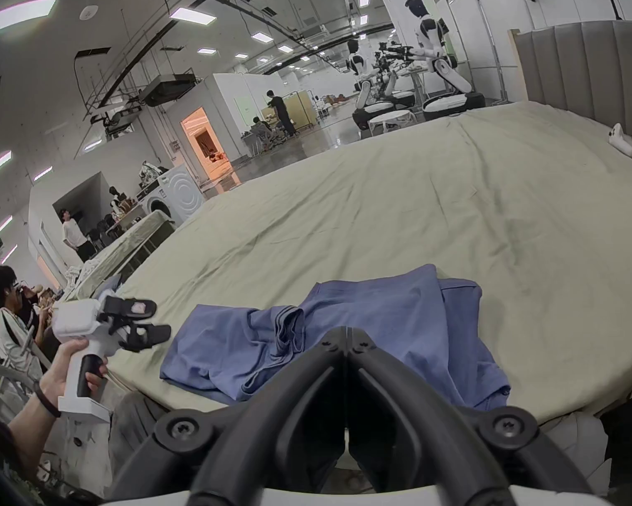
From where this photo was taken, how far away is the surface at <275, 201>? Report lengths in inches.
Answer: around 29.8in
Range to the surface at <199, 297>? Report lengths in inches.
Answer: around 18.4in
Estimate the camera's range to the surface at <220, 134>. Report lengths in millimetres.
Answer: around 6659mm
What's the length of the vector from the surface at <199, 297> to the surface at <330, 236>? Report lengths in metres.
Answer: around 0.307m
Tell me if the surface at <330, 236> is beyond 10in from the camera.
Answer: yes
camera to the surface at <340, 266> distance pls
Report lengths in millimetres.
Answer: around 359mm
